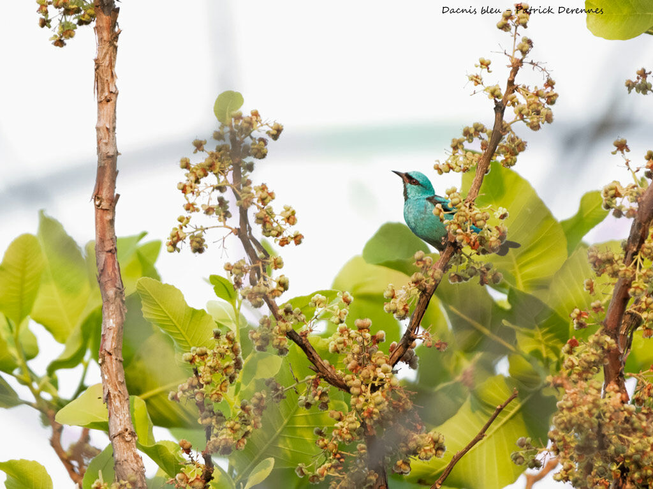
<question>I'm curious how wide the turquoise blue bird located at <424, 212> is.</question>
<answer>4.0 cm</answer>
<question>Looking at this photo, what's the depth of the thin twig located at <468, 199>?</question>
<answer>74.1 cm</answer>
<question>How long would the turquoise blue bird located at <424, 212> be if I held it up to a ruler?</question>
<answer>12.6 cm</answer>
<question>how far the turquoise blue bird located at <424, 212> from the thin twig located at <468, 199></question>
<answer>20.9 cm</answer>
